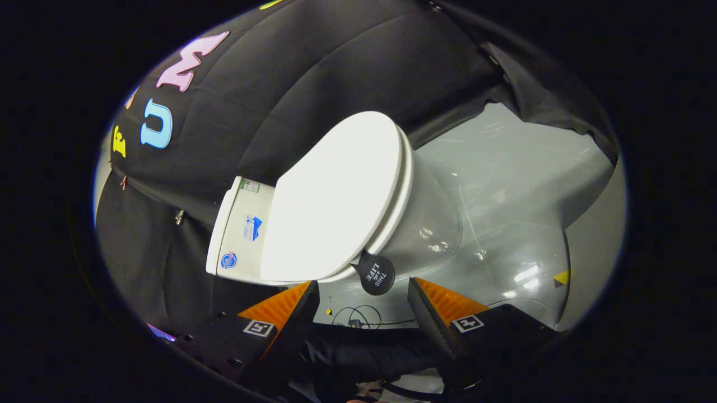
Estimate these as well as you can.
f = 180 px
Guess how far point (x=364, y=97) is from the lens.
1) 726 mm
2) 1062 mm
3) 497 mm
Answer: 3) 497 mm
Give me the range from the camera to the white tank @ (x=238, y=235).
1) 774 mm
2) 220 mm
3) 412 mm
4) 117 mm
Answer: 3) 412 mm
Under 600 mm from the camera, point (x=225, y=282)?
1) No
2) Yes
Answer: 1) No
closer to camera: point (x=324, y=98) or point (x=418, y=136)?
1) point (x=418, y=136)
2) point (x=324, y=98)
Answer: 2) point (x=324, y=98)
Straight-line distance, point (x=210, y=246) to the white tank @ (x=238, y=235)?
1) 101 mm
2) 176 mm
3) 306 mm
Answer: 2) 176 mm
